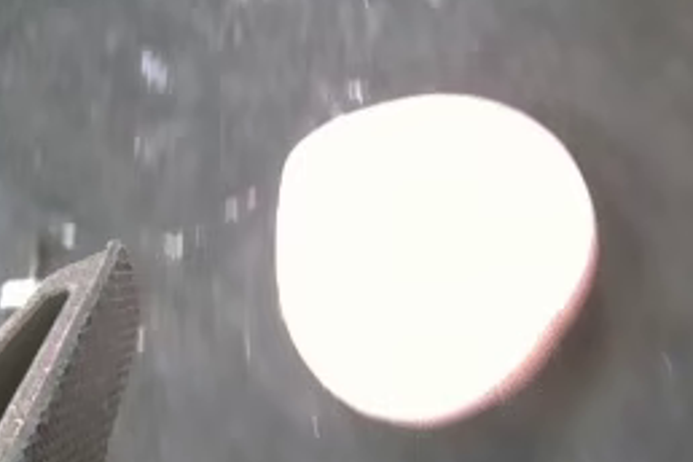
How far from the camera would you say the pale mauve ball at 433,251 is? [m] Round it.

0.17 m

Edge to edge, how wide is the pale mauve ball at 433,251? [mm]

65 mm

